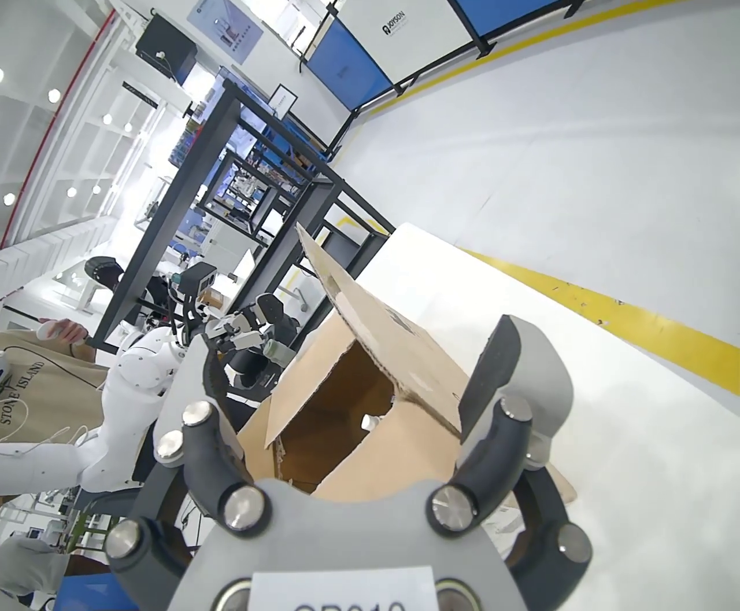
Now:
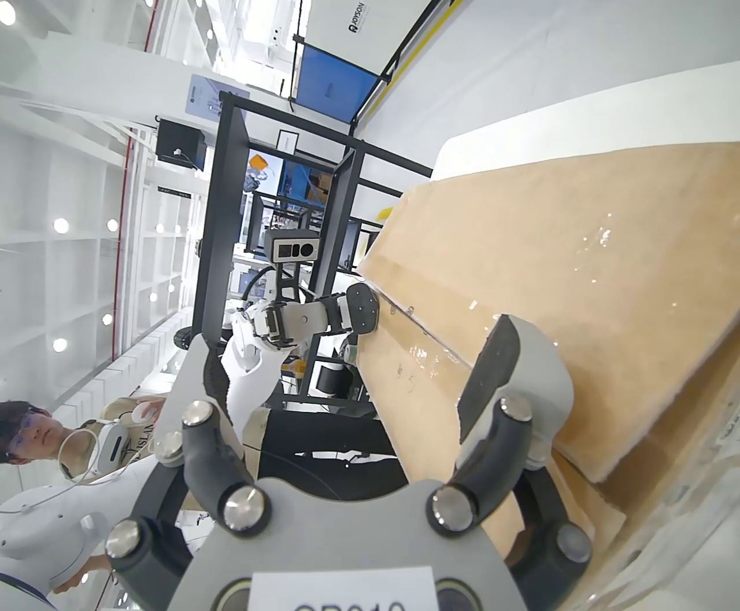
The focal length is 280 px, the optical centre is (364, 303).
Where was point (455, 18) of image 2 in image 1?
[478, 75]
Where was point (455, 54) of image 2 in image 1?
[463, 108]
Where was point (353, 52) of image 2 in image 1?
[378, 52]
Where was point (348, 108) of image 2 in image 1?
[355, 97]
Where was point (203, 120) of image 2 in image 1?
[203, 36]
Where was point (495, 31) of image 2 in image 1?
[500, 110]
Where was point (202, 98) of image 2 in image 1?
[211, 13]
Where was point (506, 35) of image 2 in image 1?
[507, 120]
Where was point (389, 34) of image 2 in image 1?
[419, 53]
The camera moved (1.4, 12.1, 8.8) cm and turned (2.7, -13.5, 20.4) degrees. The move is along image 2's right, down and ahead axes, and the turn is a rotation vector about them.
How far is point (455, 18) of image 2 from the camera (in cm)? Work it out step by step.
Same point in image 1: (478, 75)
Lens distortion: too large to triangulate
Estimated depth ≈ 188.4 cm
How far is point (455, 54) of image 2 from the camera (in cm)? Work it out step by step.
Same point in image 1: (463, 108)
Lens distortion: too large to triangulate
Estimated depth ≈ 179.4 cm
